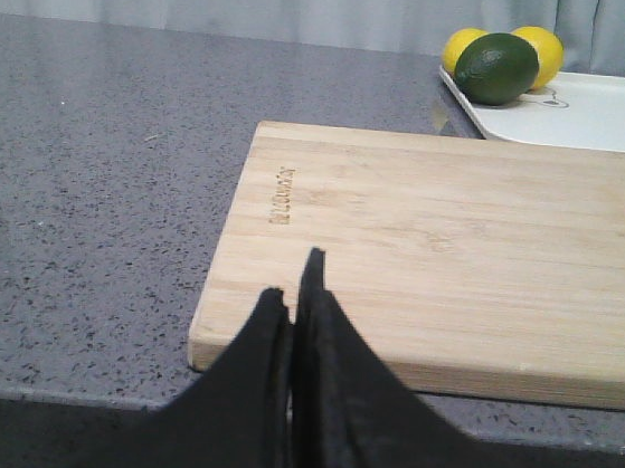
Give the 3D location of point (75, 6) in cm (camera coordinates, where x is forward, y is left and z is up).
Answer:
(72.4, 32.0, 30.7)

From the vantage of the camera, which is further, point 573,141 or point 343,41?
point 343,41

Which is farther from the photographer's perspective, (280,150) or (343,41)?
(343,41)

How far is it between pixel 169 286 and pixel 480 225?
6.27 inches

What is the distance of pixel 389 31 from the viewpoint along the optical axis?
729mm

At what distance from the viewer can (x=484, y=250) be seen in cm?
26.5

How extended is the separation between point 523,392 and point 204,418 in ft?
0.54

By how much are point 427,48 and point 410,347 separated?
625mm

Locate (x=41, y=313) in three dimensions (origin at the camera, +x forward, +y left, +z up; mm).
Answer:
(223, 109, -32)

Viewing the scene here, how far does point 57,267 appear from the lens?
250 mm

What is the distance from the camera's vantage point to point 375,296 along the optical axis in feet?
0.74

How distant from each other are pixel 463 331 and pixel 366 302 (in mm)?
38

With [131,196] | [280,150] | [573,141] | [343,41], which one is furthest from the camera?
[343,41]

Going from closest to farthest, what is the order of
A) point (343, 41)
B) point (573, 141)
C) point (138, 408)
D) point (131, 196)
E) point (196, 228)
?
point (138, 408) < point (196, 228) < point (131, 196) < point (573, 141) < point (343, 41)

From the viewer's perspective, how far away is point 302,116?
47.0cm

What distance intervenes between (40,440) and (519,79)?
47.7cm

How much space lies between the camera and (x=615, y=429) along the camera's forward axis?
0.653ft

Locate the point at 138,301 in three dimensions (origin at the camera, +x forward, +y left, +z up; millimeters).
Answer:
(235, 74, -28)

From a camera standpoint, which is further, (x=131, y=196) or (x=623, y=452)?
(x=131, y=196)

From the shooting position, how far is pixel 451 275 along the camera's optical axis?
0.800 feet

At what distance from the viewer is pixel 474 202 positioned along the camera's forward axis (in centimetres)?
31.1

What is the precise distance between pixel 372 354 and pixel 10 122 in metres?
0.40

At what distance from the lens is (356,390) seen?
8.0 centimetres
